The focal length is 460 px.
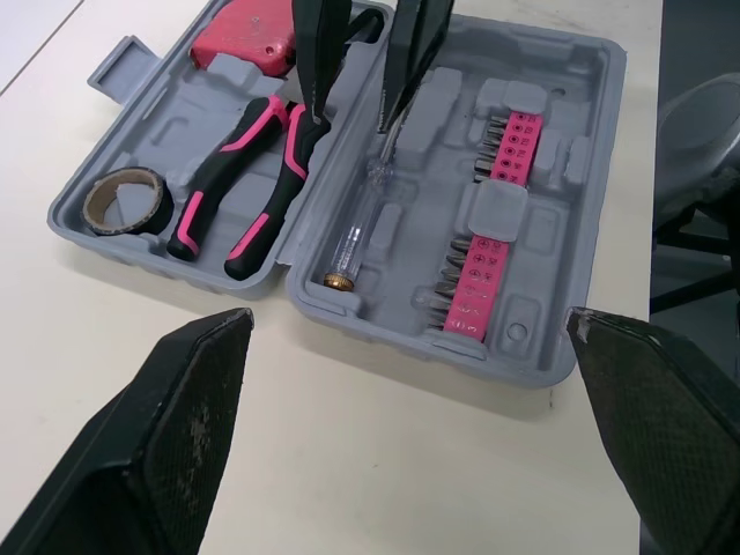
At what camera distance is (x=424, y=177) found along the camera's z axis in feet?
0.74

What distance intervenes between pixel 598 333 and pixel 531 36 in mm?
221

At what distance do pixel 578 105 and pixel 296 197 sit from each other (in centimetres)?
15.7

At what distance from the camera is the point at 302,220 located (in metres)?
0.21

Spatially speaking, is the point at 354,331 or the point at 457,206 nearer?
the point at 354,331

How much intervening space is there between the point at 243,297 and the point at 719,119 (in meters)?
0.34

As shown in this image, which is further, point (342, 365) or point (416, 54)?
point (342, 365)

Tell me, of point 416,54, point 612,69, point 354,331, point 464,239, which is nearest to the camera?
point 416,54

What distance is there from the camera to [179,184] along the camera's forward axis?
0.23m

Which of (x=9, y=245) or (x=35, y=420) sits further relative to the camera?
(x=9, y=245)

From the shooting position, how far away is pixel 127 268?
0.720 feet

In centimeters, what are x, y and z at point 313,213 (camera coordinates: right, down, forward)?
(-2.8, -3.0, 21.0)

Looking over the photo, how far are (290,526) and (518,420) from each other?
0.313ft

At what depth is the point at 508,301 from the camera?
199 mm

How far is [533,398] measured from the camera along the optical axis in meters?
0.18

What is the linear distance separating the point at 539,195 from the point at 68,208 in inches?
8.93

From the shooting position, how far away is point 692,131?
1.108 ft

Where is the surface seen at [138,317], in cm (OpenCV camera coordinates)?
(-10.8, 1.7, 20.8)

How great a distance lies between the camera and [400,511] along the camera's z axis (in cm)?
17.0

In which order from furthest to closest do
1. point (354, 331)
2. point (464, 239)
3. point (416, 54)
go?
point (464, 239)
point (354, 331)
point (416, 54)

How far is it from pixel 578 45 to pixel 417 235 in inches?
5.63

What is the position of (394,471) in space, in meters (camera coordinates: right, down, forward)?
(0.007, 0.073, 0.175)

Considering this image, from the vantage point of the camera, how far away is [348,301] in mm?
188
